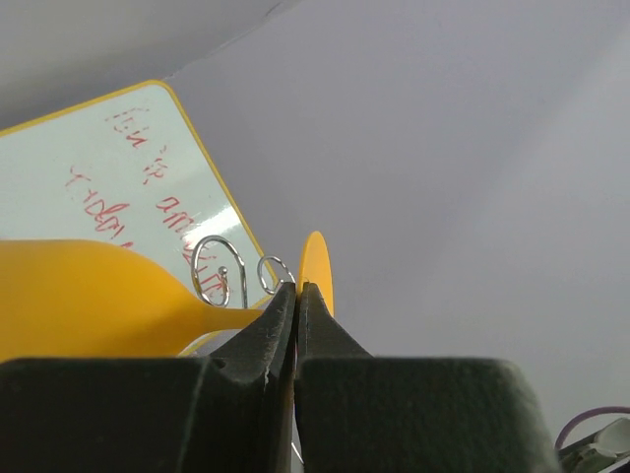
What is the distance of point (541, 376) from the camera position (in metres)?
0.707

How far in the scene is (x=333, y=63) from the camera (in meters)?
0.610

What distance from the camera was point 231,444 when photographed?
0.163ft

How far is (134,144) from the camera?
0.511 meters

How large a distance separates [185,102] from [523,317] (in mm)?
700

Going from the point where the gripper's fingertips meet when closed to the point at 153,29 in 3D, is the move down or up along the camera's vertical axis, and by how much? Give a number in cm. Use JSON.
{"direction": "up", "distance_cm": 27.9}

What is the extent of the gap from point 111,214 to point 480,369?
54.4 centimetres

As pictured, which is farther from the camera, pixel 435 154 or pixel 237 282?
pixel 435 154

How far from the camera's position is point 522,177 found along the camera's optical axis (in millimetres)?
612

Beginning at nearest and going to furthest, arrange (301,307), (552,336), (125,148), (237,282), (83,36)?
(301,307) → (83,36) → (125,148) → (237,282) → (552,336)

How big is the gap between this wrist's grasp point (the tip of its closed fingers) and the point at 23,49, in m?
0.432

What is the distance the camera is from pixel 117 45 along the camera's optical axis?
469 mm

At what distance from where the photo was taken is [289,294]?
0.129 meters

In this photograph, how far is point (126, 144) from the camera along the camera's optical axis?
50.7 cm

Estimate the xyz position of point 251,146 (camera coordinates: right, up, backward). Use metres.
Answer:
(-0.116, 0.164, -0.668)

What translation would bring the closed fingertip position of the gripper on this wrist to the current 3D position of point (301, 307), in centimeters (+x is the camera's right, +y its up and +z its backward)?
(0.2, -0.1, 3.3)

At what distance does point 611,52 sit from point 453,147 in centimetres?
24.7

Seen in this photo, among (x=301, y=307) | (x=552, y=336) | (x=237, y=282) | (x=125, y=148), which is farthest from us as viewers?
(x=552, y=336)

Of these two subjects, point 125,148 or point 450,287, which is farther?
point 450,287

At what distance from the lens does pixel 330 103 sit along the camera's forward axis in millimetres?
629

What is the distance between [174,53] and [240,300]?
379 mm

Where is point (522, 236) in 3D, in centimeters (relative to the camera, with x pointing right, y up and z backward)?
(33.9, 0.7, -63.8)

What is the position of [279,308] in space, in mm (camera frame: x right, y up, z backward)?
(-11, -20, -113)

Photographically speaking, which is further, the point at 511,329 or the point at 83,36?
the point at 511,329

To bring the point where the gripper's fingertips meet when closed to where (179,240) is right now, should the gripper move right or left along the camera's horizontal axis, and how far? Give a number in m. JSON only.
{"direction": "left", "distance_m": 0.186}

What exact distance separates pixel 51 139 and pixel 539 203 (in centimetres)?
70.5

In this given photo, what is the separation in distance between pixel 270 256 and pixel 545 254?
469 millimetres
